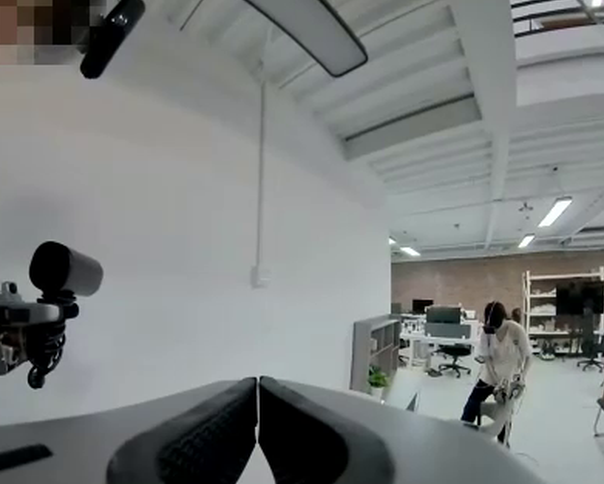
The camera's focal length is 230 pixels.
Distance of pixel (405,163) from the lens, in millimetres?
approximately 2205 mm
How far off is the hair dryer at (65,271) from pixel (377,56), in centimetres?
approximately 158.7 cm
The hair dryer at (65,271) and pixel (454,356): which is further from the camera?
pixel (454,356)
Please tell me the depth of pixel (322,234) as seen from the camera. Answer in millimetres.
approximately 1508 mm
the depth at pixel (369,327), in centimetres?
approximately 168.1 cm
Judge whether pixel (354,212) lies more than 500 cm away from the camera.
no
